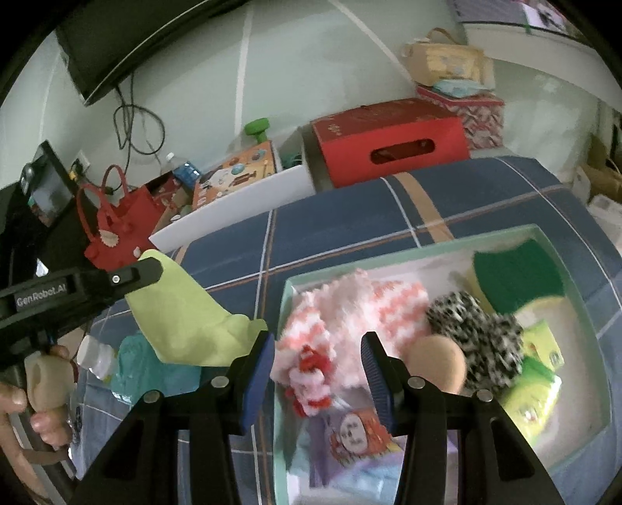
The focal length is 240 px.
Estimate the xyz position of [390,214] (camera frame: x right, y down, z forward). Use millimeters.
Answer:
(100, -80, 301)

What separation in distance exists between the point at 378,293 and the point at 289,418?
12.9cm

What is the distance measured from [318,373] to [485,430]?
0.11 meters

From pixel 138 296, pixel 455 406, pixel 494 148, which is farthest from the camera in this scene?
pixel 494 148

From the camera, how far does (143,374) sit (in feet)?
0.55

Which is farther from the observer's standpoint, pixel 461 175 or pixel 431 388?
pixel 461 175

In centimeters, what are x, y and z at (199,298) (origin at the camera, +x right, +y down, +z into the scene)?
(-9.7, 2.0, 18.4)

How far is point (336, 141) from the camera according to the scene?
41.8 cm

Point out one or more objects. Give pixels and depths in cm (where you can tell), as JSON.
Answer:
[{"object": "red bag", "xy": [113, 229], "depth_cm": 45.9}, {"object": "beige puff", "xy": [437, 361], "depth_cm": 14.0}, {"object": "cloth", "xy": [182, 310], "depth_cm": 17.0}, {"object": "pale green box", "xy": [595, 350]}, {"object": "green sponge", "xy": [517, 280], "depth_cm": 15.6}, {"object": "leopard-print scrunchie", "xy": [478, 333], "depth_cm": 14.3}]

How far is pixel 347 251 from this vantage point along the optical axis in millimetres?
285

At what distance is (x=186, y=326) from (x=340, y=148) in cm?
41.6

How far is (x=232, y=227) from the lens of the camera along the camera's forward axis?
0.42 m

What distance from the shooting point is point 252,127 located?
0.55 m

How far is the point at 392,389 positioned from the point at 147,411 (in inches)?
3.29

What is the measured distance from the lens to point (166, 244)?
49.1 centimetres

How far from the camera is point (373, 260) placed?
22.5cm

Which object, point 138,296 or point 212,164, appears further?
point 212,164

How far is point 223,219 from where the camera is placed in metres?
0.45
